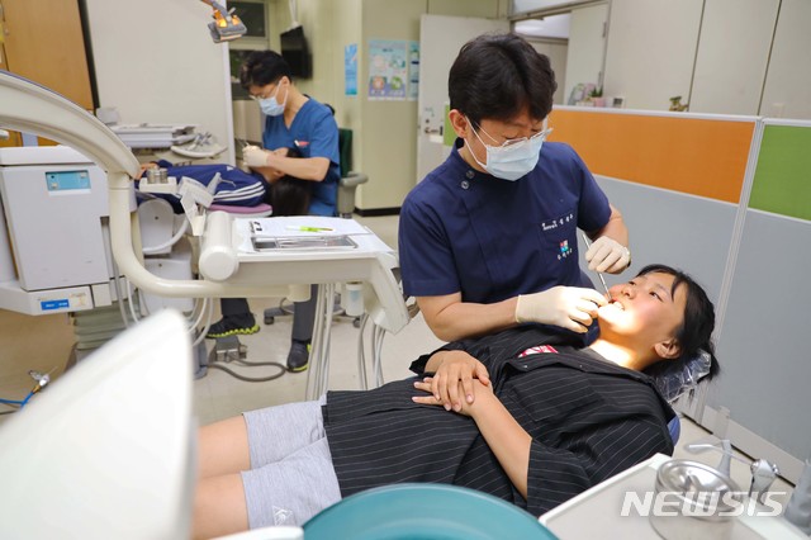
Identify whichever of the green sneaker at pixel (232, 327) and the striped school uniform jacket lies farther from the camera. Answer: the green sneaker
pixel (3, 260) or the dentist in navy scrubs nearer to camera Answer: the dentist in navy scrubs
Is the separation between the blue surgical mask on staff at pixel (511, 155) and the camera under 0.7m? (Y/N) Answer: N
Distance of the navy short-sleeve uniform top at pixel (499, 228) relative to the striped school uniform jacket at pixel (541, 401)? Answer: 0.41m
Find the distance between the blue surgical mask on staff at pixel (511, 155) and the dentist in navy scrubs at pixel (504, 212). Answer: 0.13m
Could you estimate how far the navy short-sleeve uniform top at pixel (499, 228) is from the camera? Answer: 1.52m
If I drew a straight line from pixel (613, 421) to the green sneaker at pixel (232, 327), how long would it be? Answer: 2.11m
